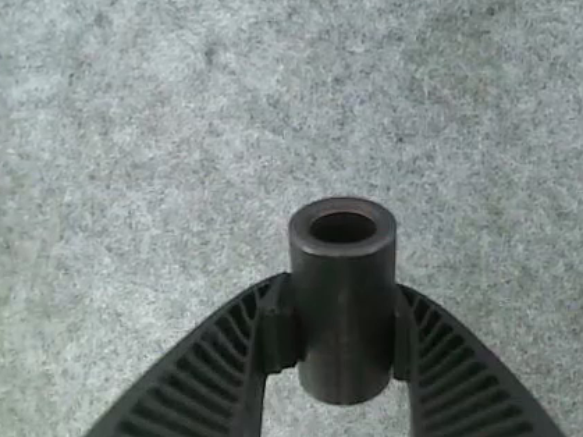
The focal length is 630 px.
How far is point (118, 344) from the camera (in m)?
0.251
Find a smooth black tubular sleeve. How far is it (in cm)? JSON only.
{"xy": [337, 334], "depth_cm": 11.7}
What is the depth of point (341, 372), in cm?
12.2
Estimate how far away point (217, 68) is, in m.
0.246
